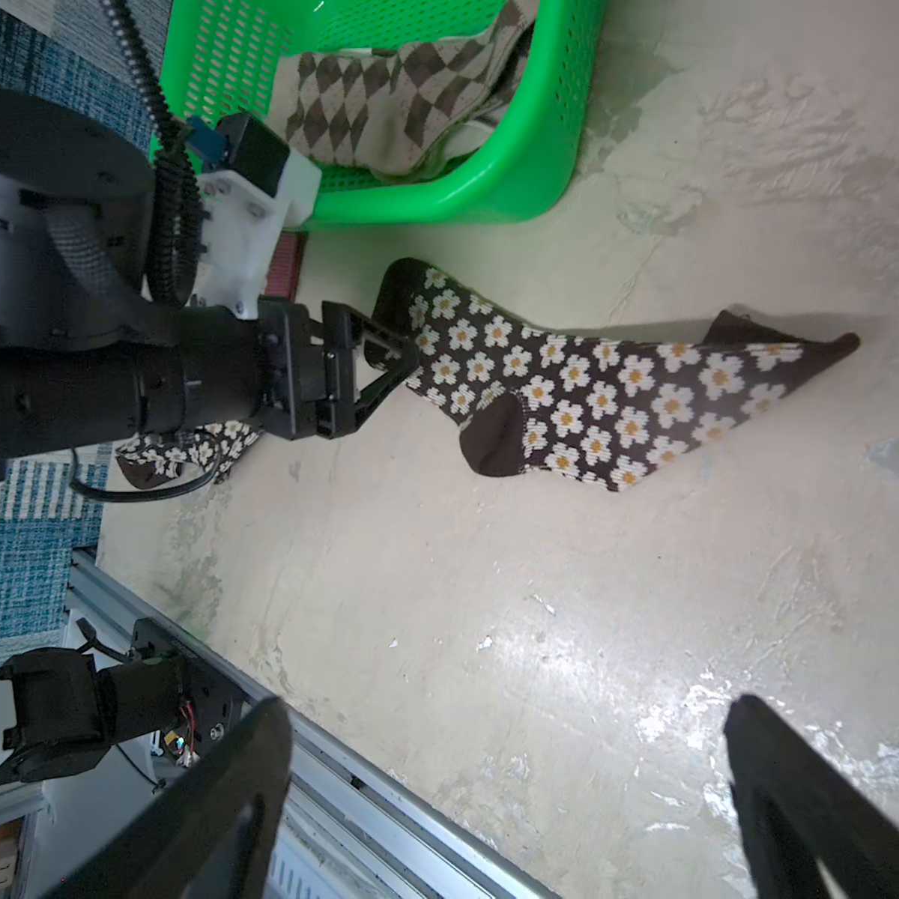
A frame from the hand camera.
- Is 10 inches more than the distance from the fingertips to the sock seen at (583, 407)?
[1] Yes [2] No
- 1
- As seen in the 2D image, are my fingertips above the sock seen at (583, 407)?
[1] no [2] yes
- 1
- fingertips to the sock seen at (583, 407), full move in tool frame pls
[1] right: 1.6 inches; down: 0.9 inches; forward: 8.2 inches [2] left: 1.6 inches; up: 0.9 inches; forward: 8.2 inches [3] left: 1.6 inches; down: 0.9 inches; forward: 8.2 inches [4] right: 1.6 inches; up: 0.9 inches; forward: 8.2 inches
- 1
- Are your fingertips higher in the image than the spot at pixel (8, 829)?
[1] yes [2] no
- 1
